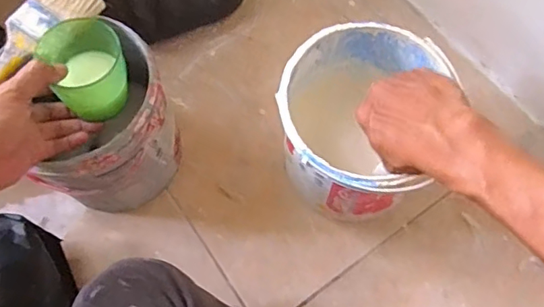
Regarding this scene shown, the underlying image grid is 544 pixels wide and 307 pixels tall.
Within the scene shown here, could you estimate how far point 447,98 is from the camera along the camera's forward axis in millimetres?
388

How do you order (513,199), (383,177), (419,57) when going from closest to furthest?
(513,199) → (383,177) → (419,57)

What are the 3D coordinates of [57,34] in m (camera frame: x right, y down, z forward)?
(-0.204, -0.114, 0.488)

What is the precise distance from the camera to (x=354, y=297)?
63.0 cm

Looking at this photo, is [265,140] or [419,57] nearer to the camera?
[419,57]

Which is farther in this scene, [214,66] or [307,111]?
[214,66]

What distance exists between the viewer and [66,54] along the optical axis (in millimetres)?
516

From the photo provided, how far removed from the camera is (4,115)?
41.6cm

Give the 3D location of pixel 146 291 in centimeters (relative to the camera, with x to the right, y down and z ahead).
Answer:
(-11.2, 12.3, 46.3)

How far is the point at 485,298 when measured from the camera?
2.026 feet

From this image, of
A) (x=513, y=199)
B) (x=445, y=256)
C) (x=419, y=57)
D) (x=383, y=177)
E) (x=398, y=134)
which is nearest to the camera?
(x=513, y=199)

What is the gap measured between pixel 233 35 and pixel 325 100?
0.685 ft

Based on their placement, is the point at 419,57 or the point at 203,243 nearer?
the point at 419,57

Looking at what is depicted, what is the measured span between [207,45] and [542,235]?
0.540 m

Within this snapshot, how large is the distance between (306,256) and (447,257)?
0.174m

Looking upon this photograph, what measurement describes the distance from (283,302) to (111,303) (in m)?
0.234

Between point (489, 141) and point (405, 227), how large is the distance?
0.323 meters

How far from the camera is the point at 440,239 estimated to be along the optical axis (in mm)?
649

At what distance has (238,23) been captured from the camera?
76.0 centimetres

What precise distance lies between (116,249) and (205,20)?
34.1 centimetres

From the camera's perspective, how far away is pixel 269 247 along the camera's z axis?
2.131ft

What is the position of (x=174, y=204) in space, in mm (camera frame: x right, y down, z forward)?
(-127, 66, 671)

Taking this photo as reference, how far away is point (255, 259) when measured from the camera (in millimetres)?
648
